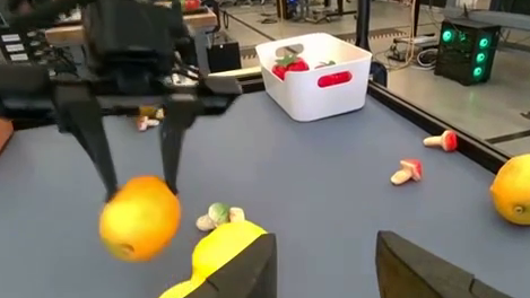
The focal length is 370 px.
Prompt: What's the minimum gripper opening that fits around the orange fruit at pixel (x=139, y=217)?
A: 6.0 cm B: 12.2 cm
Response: A

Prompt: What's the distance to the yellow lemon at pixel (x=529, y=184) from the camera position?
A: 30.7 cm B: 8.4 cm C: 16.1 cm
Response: A

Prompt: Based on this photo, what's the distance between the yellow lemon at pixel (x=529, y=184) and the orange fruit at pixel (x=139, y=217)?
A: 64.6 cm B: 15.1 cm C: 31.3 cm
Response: C

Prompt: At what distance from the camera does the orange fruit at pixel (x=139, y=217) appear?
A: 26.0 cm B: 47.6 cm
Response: A

